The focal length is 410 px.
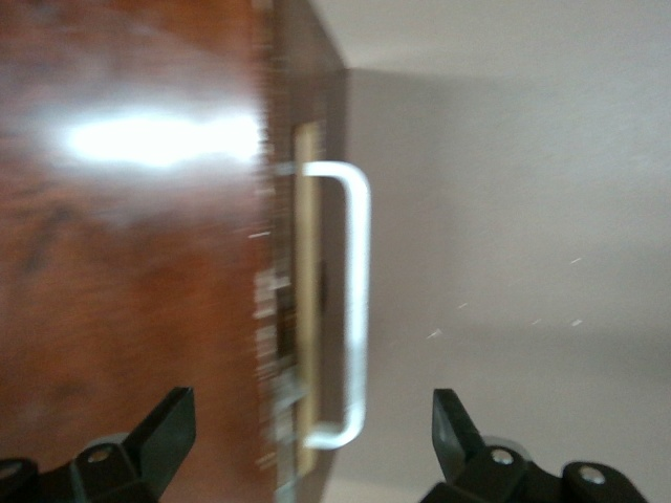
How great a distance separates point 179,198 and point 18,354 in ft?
0.406

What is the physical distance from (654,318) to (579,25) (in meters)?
0.249

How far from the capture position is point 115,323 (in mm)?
190

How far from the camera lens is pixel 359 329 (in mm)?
237

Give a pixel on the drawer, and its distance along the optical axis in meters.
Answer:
[306, 304], 0.219 meters

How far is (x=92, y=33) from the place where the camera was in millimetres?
170

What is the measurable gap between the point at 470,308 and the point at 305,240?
212 mm

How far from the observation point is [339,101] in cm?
32.4

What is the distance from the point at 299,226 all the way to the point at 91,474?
13.9 cm

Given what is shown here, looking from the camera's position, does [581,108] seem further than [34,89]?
Yes

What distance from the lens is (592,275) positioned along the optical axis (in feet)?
1.133

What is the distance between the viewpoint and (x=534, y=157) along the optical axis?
13.37 inches

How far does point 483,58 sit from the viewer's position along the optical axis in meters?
0.335

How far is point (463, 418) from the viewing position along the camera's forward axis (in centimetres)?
12.6

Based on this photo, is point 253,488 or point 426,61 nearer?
point 253,488

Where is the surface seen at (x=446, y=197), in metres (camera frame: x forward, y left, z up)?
(0.357, -0.094, 0.051)

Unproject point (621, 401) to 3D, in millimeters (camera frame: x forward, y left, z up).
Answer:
(357, -251, -130)

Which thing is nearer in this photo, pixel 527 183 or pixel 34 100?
pixel 34 100
